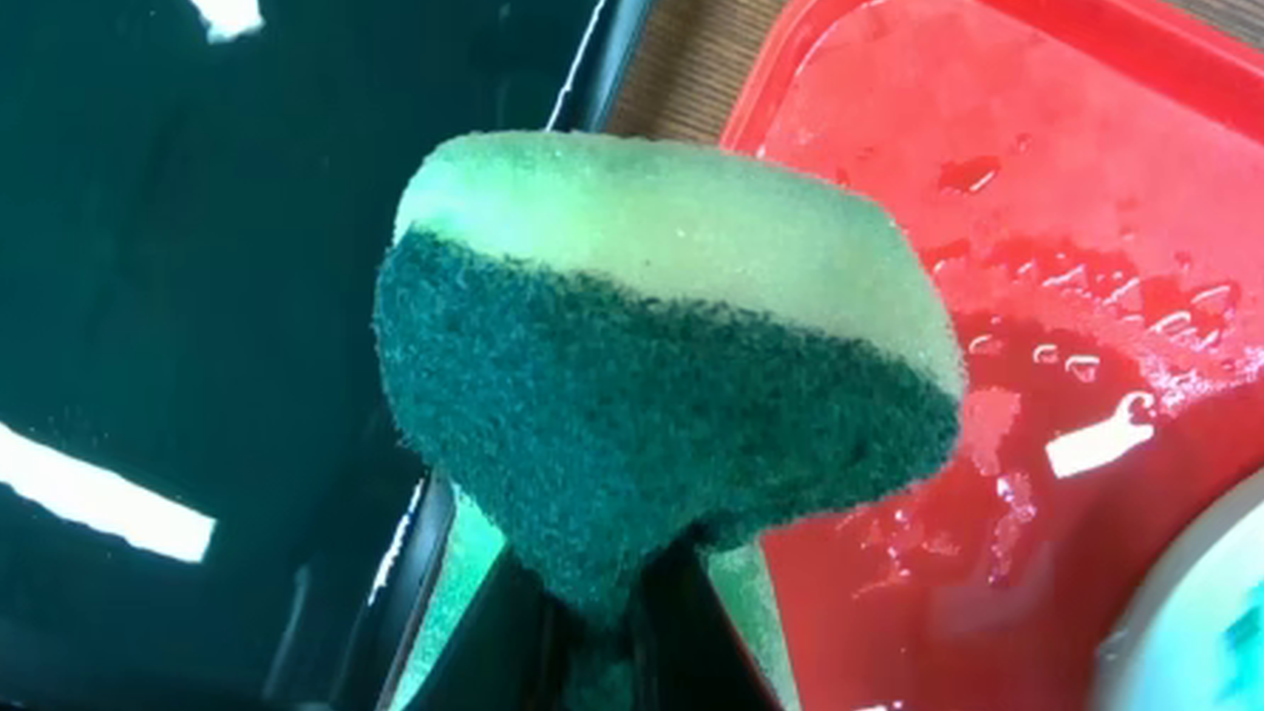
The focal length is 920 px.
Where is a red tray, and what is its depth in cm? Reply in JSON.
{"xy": [1214, 253], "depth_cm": 24.5}
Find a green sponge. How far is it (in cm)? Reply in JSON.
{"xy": [673, 375], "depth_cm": 7.4}
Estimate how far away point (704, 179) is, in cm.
8.4
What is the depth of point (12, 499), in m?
0.235
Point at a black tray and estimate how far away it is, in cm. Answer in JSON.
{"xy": [43, 196], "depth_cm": 22.1}
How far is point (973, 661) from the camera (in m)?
0.265
